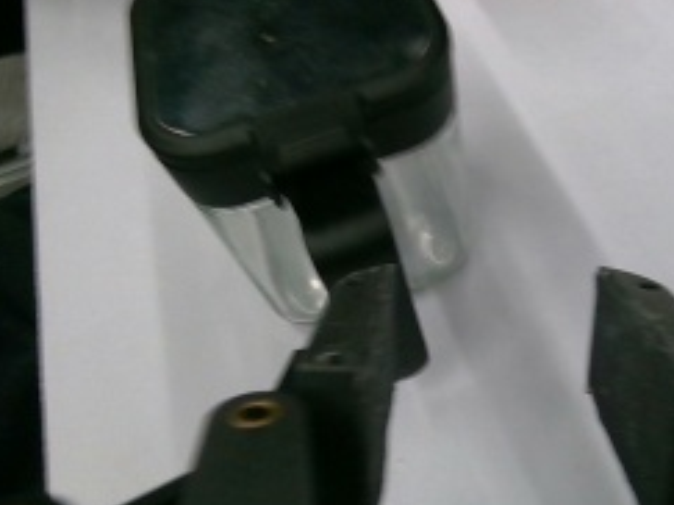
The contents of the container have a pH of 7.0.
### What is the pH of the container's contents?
The pH of the container's contents is 7.0.

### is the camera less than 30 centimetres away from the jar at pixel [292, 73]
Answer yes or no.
Yes

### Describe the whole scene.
A clear container with a black lid sits on a plain white surface, with a black strap-like piece extending from the lid. Two dark gripper fingers reach in from the bottom of the view, one near the strap and one off to the right. A dark area is visible along the left edge.

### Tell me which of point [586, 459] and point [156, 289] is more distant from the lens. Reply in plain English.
Point [156, 289] is further away.

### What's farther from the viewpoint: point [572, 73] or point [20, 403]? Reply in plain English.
Point [20, 403].

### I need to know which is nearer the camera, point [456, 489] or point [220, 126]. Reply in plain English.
point [220, 126]

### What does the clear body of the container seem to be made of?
It seems to be made of transparent plastic or glass.

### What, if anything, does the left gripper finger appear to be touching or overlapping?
It overlaps the black strap-like piece extending from the container's lid and may be touching it, but the open gripper isn't grasping anything.

